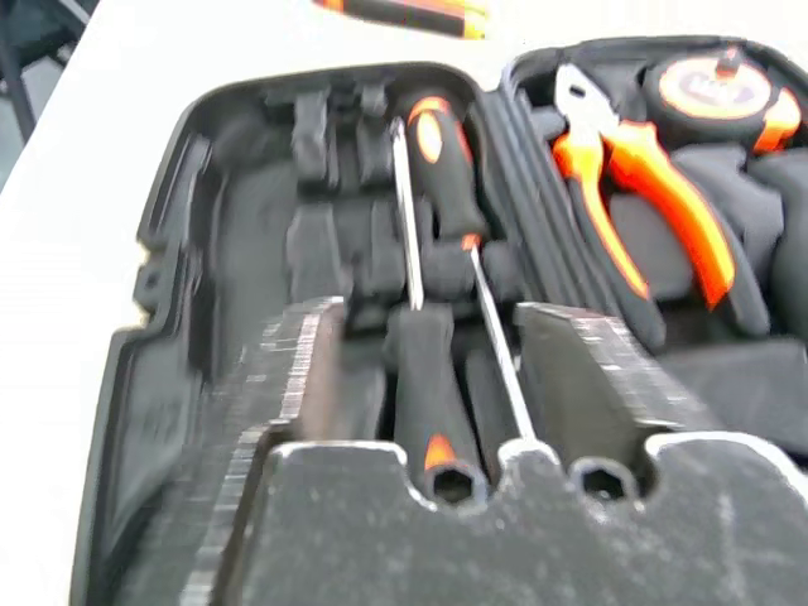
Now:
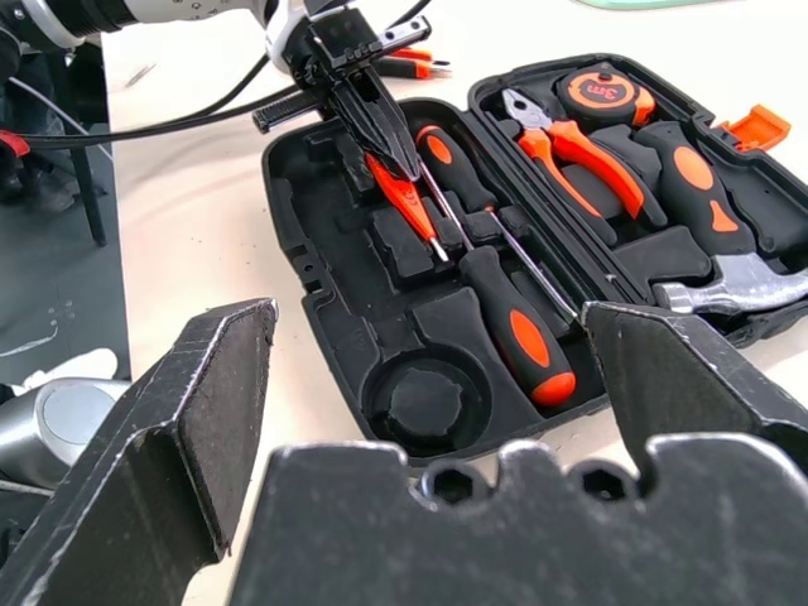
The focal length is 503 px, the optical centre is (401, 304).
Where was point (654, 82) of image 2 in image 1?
[805, 90]
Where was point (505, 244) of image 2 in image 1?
[475, 304]
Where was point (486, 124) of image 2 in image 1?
[514, 113]
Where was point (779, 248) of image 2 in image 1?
out of view
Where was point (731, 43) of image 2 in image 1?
out of view
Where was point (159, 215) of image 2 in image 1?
[68, 163]
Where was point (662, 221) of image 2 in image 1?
[758, 325]
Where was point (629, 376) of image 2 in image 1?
on the gripper
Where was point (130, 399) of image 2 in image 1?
on the gripper
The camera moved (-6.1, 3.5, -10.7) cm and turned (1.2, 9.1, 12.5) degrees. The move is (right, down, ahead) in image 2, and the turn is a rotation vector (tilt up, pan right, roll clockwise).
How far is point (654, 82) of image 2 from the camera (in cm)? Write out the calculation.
Same point in image 1: (805, 90)
Lens distortion: small
Corrected for the turn = (805, 90) rotated by (-1.2, -9.1, -12.5) degrees = (638, 57)
Shift in y = 57 - 82 = -25 px
Pixels from centre = 57 - 304 = -247 px
Depth = (focal length · move down - pixels from centre · move ahead) / shift = (503 · 3.5 - (-247) · (-10.7)) / (-25) = (1760.5 - 2642.9) / (-25) = -882.4 / (-25) = 35.3 cm
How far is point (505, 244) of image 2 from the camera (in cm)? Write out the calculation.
Same point in image 1: (475, 304)
Lens distortion: small
Corrected for the turn = (475, 304) rotated by (-1.2, -9.1, -12.5) degrees = (395, 307)
Shift in x = 395 - 505 = -110 px
Pixels from centre = 395 - 401 = -6 px
Depth = (focal length · move right - pixels from centre · move ahead) / shift = (503 · (-6.1) - (-6) · (-10.7)) / (-110) = (-3068.3 - 64.2) / (-110) = -3132.5 / (-110) = 28.5 cm
